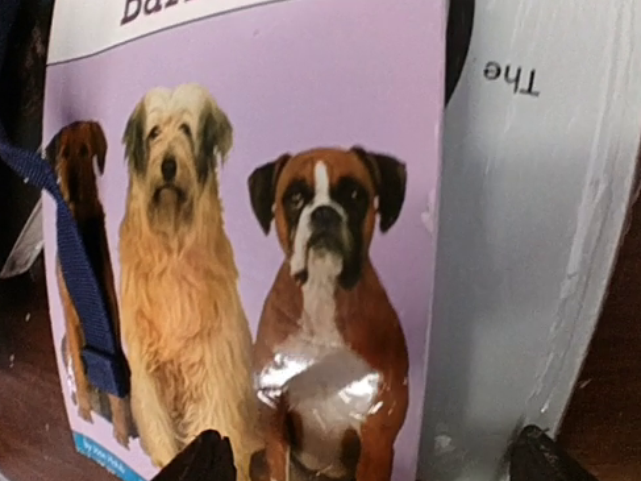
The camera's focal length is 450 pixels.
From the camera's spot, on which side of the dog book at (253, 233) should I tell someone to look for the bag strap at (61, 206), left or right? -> left
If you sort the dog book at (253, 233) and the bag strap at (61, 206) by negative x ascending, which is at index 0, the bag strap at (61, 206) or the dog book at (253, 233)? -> the dog book
